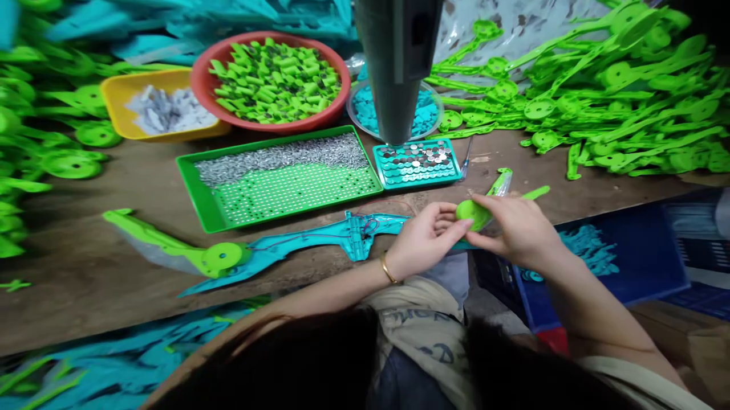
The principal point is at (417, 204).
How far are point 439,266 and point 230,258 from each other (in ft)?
1.183

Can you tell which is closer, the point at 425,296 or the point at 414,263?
the point at 414,263

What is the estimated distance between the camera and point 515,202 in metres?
0.215

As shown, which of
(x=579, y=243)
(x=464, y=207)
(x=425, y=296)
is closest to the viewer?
(x=464, y=207)

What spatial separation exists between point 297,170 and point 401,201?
0.178 meters

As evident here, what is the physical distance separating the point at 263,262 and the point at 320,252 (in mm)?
75

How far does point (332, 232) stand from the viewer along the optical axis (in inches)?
11.25

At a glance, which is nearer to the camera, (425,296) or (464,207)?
(464,207)

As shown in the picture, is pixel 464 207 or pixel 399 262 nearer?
pixel 399 262

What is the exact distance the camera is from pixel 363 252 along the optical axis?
0.279 meters

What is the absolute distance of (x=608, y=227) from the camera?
0.777 m

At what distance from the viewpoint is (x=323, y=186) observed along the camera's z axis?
29.4cm

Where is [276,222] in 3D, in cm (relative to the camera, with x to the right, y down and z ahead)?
(-22.5, 3.7, 28.8)

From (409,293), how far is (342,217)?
0.713 feet

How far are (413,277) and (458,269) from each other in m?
0.129

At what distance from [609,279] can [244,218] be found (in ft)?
3.783

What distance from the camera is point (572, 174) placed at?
0.363 metres

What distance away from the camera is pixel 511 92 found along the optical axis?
1.093 feet

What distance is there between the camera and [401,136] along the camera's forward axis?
185mm

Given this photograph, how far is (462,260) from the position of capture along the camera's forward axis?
18.11 inches

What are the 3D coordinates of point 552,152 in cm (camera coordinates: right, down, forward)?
(27.4, -14.1, 36.7)

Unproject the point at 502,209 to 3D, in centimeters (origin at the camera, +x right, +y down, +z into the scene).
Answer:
(9.6, 0.6, 20.5)

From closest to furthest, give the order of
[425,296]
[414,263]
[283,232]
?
1. [414,263]
2. [283,232]
3. [425,296]
